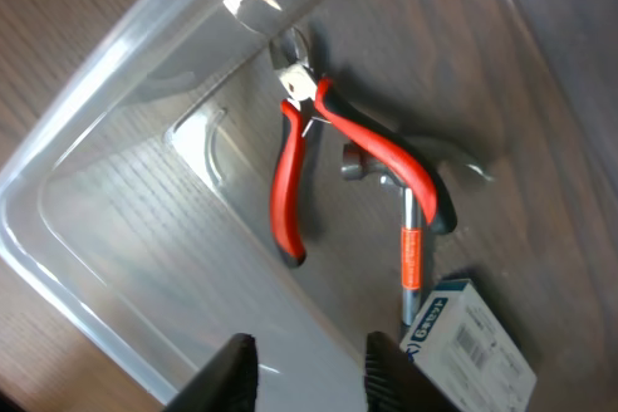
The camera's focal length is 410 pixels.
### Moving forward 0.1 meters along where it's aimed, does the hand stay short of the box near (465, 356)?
no

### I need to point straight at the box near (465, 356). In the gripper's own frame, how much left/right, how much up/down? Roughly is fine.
8 centimeters to the right, 7 centimeters down

